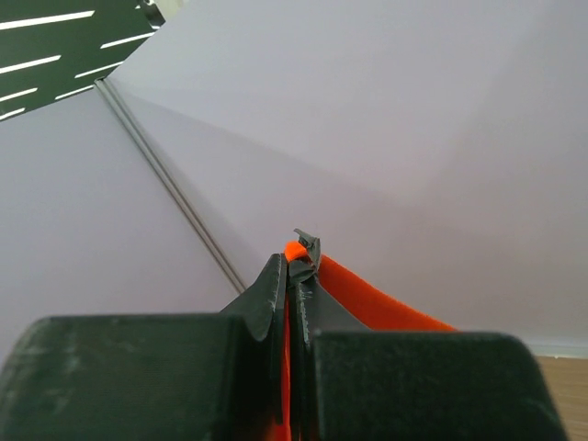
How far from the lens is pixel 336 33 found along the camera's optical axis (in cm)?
60.5

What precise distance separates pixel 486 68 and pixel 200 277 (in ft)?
2.957

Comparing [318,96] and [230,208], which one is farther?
[230,208]

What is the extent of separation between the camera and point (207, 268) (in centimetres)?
112.2

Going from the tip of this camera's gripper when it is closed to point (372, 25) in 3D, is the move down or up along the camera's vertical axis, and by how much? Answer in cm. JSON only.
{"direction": "up", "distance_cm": 33.1}

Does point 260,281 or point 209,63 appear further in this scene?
point 209,63

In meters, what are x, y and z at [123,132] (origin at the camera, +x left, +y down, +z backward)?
(0.467, -0.238, -0.973)

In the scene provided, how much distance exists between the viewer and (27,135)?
2.643 ft

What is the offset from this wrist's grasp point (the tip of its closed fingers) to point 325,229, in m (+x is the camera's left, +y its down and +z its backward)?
(-0.077, 0.004, -0.733)

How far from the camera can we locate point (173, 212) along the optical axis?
1059 mm

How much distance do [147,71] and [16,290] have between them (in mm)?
562

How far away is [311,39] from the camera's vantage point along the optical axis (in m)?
0.630

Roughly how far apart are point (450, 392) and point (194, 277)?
111.0 cm

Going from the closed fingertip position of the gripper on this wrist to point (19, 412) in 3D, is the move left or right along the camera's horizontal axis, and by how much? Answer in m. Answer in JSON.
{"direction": "left", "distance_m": 0.020}

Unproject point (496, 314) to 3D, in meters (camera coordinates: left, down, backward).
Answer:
(-0.443, 0.208, -0.786)

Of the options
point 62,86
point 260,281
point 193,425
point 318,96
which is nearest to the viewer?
point 193,425

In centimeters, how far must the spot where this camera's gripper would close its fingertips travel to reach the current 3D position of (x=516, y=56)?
54.9

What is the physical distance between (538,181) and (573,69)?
7.04 inches

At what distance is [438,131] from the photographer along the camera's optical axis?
626 mm

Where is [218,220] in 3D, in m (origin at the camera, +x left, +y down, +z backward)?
(0.228, 0.002, -1.066)

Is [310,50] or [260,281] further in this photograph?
[310,50]

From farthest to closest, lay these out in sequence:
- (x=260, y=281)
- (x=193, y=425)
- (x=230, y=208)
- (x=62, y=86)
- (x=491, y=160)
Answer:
1. (x=62, y=86)
2. (x=230, y=208)
3. (x=491, y=160)
4. (x=260, y=281)
5. (x=193, y=425)

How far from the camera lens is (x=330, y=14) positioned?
591 millimetres

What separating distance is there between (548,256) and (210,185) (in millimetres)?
791

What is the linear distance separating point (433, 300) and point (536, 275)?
22.8 cm

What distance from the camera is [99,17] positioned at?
2961 mm

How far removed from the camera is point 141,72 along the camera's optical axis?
2.793 feet
